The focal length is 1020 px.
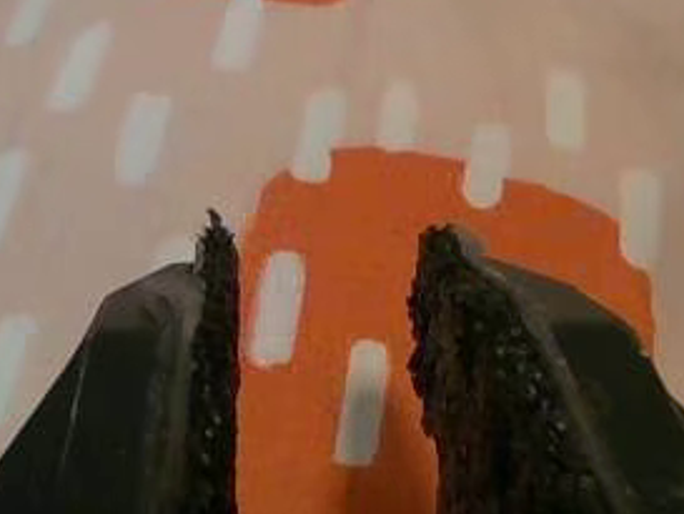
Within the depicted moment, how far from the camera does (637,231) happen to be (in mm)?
157

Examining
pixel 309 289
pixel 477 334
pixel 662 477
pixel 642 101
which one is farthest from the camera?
pixel 642 101

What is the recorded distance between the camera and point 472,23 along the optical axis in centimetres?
16.9

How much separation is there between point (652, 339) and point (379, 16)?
0.212 feet

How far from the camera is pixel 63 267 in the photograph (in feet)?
0.481

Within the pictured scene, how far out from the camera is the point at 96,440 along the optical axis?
0.240 ft

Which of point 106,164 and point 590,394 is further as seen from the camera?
point 106,164

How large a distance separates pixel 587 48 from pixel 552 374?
105mm

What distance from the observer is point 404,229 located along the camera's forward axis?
0.490 ft

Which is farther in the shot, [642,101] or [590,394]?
[642,101]

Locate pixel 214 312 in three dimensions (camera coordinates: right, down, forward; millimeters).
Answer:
(-11, 5, 90)

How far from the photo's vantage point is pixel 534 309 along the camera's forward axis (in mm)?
89

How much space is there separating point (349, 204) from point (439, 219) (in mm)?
13

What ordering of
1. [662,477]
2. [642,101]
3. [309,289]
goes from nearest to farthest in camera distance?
1. [662,477]
2. [309,289]
3. [642,101]

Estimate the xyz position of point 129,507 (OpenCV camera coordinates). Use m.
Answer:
(-0.014, 0.016, 0.067)

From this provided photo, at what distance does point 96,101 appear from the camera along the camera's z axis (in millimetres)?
160

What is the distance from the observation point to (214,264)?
0.336 ft

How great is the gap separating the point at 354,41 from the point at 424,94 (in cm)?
1.5

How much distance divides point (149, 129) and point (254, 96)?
1.7 cm

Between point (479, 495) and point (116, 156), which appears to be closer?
point (479, 495)

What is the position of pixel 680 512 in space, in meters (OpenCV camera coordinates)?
(0.021, 0.016, 0.069)

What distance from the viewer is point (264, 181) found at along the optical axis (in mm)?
151
